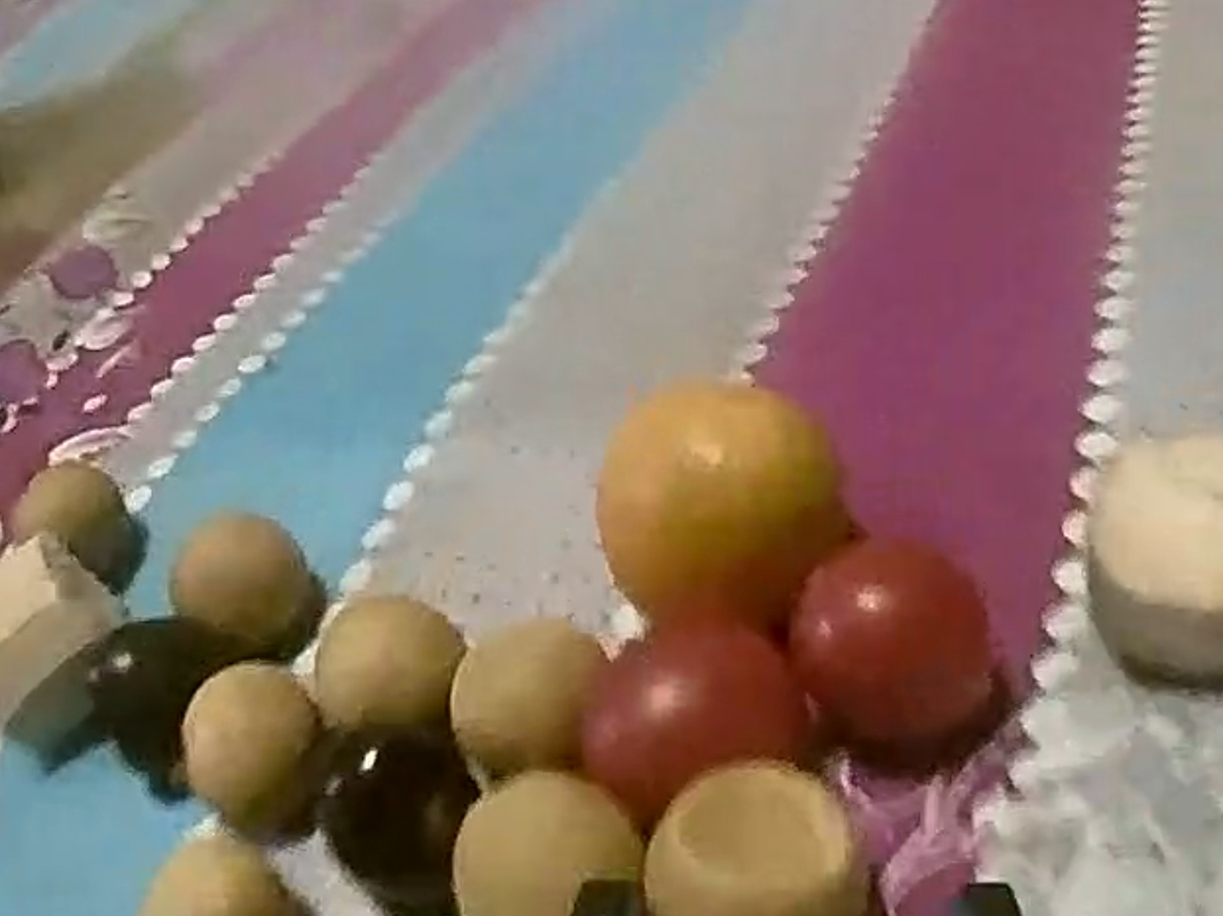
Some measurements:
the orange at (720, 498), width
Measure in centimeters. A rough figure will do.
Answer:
4 cm
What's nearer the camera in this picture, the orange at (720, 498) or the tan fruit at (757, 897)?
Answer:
The tan fruit
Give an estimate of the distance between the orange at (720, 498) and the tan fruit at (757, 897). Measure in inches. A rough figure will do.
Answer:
2 in
